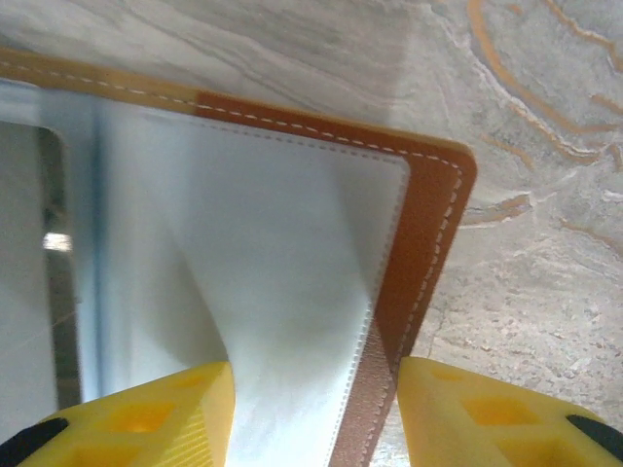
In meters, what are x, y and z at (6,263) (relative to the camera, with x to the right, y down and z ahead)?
(-0.070, 0.007, 0.086)

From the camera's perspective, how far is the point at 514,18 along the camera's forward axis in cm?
8.2

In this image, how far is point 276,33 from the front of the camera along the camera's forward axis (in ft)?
0.254

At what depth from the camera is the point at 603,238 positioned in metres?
0.107

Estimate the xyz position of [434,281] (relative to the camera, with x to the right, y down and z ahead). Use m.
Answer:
(0.032, 0.012, 0.099)

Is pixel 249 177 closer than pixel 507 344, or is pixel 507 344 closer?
pixel 249 177

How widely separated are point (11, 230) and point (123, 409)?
0.048m

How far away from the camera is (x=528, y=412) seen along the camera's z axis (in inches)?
2.59

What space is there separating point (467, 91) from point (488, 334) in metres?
0.072

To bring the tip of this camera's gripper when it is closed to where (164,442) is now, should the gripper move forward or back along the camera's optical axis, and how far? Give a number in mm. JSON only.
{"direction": "back", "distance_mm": 35}

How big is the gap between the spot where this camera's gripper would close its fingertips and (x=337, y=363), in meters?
0.013

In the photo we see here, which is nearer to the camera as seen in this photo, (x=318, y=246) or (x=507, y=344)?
(x=318, y=246)

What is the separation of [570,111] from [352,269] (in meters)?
0.065

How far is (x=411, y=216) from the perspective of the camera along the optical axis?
91 mm

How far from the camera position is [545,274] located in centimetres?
10.9

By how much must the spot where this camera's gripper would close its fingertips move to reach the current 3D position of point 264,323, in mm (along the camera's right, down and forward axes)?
(-14, -12, 4)

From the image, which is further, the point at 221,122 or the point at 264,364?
the point at 264,364

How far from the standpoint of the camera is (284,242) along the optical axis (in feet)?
0.296

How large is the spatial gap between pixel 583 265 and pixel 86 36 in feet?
0.449

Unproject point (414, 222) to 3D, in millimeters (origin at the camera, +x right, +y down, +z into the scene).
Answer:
(25, -3, 92)

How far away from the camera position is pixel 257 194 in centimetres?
8.6

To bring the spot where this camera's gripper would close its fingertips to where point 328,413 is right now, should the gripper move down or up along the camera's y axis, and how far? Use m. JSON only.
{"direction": "down", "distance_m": 0.017}

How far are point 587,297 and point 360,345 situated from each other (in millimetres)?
72

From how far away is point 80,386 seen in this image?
0.100m
